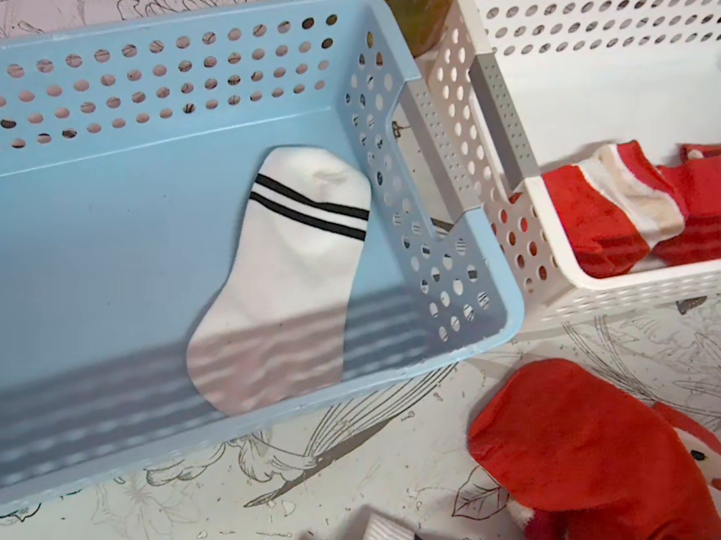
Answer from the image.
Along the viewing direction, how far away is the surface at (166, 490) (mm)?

277 millimetres

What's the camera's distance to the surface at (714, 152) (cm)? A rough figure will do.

47 centimetres

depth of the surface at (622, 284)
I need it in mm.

297 millimetres

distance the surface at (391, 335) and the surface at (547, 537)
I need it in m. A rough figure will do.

0.14 metres

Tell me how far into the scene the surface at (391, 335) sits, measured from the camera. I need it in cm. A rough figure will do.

34 centimetres

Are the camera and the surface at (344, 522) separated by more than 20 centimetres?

Yes

